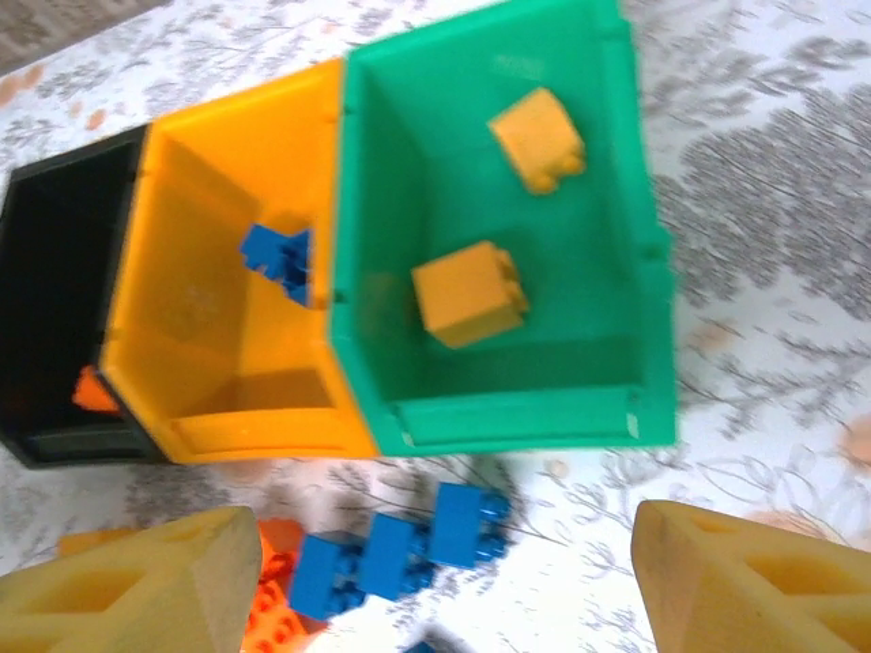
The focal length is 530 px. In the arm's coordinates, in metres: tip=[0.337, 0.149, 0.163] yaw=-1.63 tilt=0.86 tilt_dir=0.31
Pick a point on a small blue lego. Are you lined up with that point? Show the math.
Small blue lego: pixel (467, 538)
Spot straight below the gripper: (580, 520)
Offset right in the picture ≈ -0.039 m
Offset up in the picture ≈ -0.005 m
Picture right, in the arm's axes = (cos(yaw), sin(yaw)) = (cos(-1.63), sin(-1.63)) = (-0.059, -0.998)
Picture up, in the arm's axes = (-sin(yaw), cos(yaw)) = (0.998, -0.059)
Move = offset right × picture right + offset up × picture up = -0.039 × (-0.059, -0.998) + (-0.005) × (0.998, -0.059) = (-0.003, 0.039) m
Target = tip + move = (0.337, 0.149) + (-0.003, 0.039) = (0.334, 0.188) m
Length of the move = √((-0.003)² + 0.039²) = 0.039 m
Lined up (within 0.02 m)? 0.039 ≥ 0.02, so no
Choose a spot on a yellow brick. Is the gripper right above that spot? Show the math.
Yellow brick: pixel (470, 295)
Spot straight below the gripper: (580, 520)
Offset right in the picture ≈ -0.032 m
Offset up in the picture ≈ 0.093 m
Picture right, in the arm's axes = (cos(yaw), sin(yaw)) = (cos(-1.63), sin(-1.63)) = (-0.059, -0.998)
Picture up, in the arm's axes = (-sin(yaw), cos(yaw)) = (0.998, -0.059)
Move = offset right × picture right + offset up × picture up = -0.032 × (-0.059, -0.998) + 0.093 × (0.998, -0.059) = (0.095, 0.026) m
Target = tip + move = (0.337, 0.149) + (0.095, 0.026) = (0.432, 0.175) m
Length of the move = √(0.095² + 0.026²) = 0.098 m
Lined up (within 0.02 m)? 0.098 ≥ 0.02, so no
